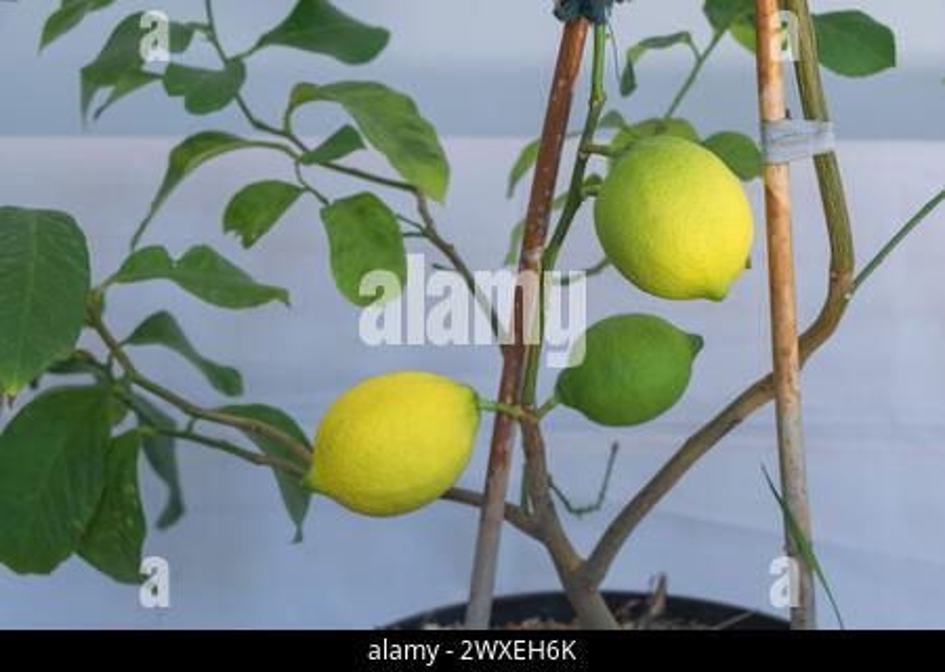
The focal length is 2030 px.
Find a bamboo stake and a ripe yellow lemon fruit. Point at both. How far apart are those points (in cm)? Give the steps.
Bamboo stake: pixel (521, 322), depth ≈ 89.5 cm
Ripe yellow lemon fruit: pixel (393, 444), depth ≈ 84.3 cm
Difference across the image ≈ 7.5 cm
Depth difference = 89.5 − 84.3 = 5.2 cm
Total distance = √(difference across the image² + depth difference²) = √(7.5² + 5.2²) = 9.1 cm
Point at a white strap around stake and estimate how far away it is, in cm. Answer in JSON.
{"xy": [796, 139], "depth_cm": 81.0}
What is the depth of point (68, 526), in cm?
100.2
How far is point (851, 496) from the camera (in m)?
1.338
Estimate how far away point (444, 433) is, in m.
0.855
